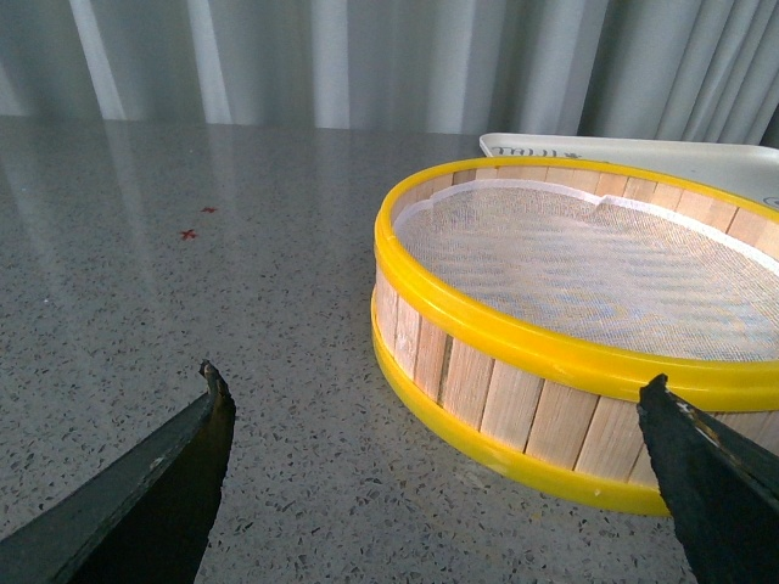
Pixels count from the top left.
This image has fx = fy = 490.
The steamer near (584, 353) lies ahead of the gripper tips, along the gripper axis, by 45 millimeters.
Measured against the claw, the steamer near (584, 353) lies right.
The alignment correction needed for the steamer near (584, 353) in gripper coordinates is 52 millimeters to the right and 21 millimeters down.
